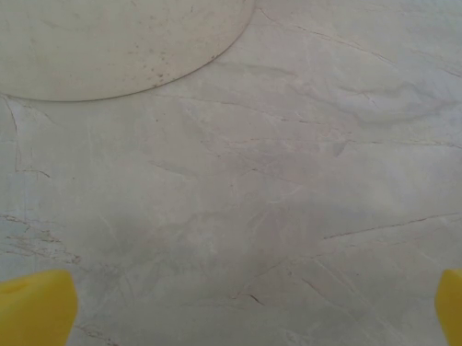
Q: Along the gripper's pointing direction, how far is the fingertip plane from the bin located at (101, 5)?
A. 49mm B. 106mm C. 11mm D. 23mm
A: B
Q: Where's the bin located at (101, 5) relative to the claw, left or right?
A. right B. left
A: B
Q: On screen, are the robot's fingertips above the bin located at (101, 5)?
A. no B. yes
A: A
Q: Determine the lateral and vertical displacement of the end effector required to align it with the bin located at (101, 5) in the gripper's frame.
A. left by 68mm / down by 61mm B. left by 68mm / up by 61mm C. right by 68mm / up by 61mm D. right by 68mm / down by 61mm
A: B
